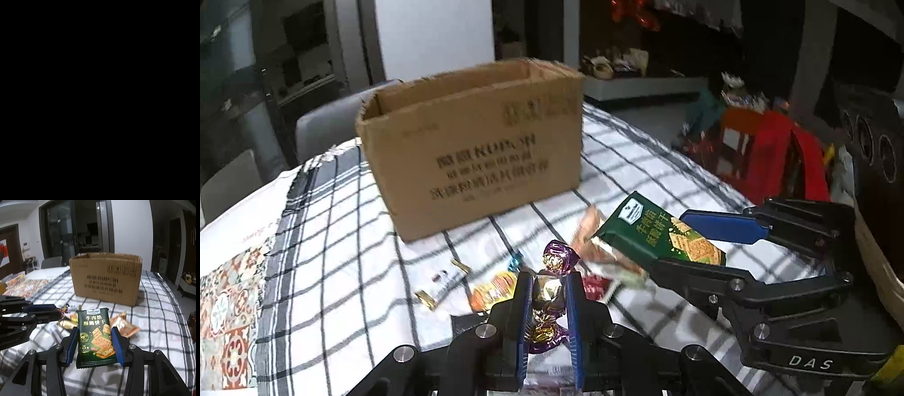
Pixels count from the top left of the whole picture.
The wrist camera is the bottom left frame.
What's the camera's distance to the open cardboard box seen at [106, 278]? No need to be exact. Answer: I'd say 28 cm.
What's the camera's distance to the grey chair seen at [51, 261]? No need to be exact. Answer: I'd say 93 cm.
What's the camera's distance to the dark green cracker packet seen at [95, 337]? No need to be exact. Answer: I'd say 11 cm.
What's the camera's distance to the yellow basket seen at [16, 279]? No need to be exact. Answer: I'd say 65 cm.
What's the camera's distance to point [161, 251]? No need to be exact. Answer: I'd say 252 cm.
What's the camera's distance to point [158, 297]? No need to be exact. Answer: I'd say 34 cm.
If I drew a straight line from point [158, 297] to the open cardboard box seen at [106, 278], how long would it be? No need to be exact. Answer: Roughly 25 cm in a straight line.
